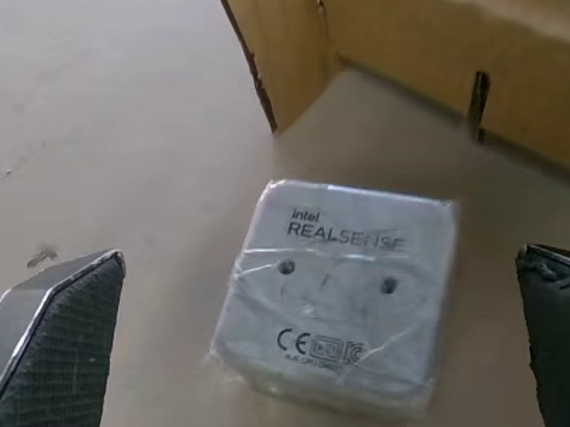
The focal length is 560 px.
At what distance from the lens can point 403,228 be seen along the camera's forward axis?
115 millimetres

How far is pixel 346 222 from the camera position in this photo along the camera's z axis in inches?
4.64

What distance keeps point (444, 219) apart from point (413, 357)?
0.097ft

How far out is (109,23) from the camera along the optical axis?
0.636 feet

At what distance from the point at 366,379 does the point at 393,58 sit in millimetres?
84

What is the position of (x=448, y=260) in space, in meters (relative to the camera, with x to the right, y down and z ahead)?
(0.032, 0.009, 0.109)

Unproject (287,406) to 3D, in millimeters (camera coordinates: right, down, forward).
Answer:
(1, 42, 119)

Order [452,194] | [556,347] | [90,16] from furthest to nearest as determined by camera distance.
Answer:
[90,16] > [452,194] > [556,347]

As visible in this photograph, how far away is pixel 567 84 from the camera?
116 mm

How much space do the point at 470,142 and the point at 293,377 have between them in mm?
81

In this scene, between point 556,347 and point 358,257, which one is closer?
point 556,347

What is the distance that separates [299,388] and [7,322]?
0.191ft

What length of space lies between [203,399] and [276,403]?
0.64 inches

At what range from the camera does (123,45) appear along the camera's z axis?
0.611ft

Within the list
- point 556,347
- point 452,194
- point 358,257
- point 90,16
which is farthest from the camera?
point 90,16

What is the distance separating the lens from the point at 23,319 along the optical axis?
6.8 cm

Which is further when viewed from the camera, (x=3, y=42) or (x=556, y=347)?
(x=3, y=42)

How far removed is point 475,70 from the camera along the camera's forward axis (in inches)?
5.11

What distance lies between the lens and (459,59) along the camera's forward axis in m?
0.131

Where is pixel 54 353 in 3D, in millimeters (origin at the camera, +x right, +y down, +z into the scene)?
(-30, 18, 70)

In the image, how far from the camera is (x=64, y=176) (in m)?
0.162

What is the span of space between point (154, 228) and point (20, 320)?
81 mm

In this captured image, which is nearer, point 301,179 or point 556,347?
point 556,347
